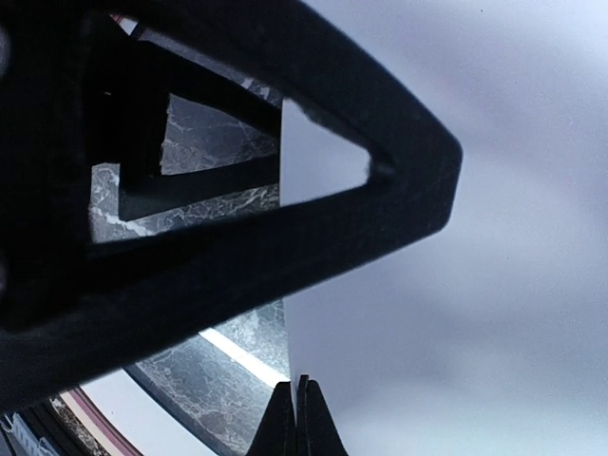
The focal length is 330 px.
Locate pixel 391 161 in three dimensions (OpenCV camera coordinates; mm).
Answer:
(16, -11, 52)

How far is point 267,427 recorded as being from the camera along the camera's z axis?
66 millimetres

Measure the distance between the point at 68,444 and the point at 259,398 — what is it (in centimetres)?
21.6

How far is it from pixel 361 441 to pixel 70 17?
0.587 feet

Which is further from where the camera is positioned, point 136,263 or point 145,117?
point 145,117

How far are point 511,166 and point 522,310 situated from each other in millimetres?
64

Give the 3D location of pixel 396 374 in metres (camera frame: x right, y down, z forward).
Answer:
(0.046, 0.066, 0.132)

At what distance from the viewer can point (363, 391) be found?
0.445 feet

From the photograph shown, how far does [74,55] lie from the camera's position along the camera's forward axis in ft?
0.108

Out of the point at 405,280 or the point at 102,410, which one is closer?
the point at 405,280

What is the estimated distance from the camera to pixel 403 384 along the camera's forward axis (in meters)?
0.131

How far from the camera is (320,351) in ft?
0.462

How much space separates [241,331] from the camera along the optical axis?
0.518 feet

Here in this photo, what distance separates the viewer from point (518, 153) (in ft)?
0.397

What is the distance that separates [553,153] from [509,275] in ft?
0.204

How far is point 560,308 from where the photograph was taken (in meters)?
0.112

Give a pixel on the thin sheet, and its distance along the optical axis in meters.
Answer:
(456, 332), 0.126 meters

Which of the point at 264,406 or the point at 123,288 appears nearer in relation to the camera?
the point at 123,288
